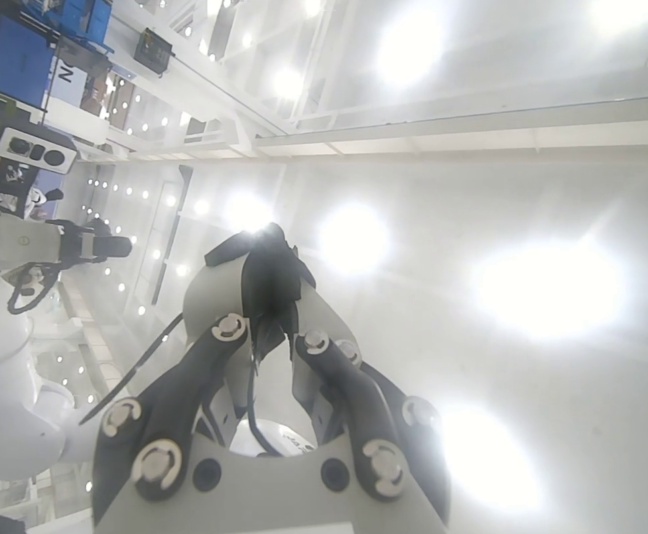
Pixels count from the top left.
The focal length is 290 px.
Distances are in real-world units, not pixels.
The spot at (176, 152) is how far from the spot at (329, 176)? around 335.5 cm
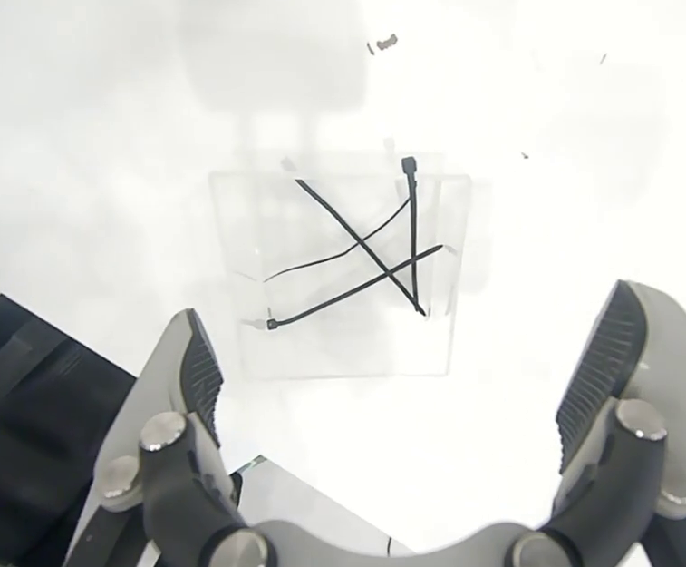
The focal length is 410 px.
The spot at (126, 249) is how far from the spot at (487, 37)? around 18.8 cm
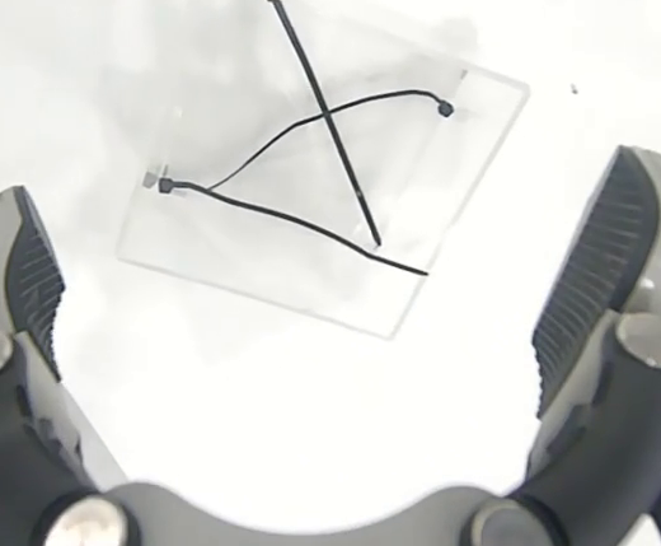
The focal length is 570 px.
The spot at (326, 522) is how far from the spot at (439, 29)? around 25.2 cm
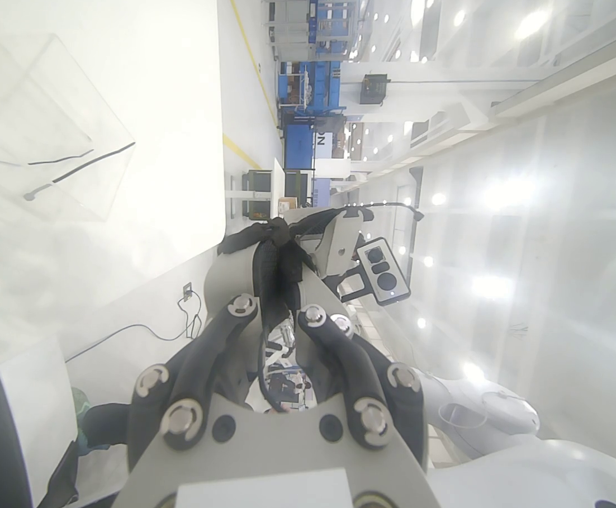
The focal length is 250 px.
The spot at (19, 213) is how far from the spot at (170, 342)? around 167.4 cm
